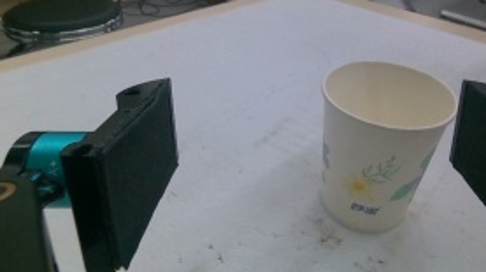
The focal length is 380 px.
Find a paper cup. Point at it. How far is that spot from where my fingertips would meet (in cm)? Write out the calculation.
Where the fingertips would meet: pixel (313, 123), depth ~ 11.4 cm
Paper cup: pixel (385, 143), depth ~ 17.7 cm
Forward = object depth - fingertip depth = 17.7 - 11.4 = 6.3 cm
Right of the fingertips ~ 3.9 cm
Down from the fingertips ~ 1.4 cm
Total distance = sqrt(forward**2 + right**2 + down**2) = sqrt(6.3**2 + 3.9**2 + 1.4**2) = 7.5 cm
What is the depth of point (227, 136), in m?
0.292
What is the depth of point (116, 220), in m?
0.072
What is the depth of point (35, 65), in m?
0.369
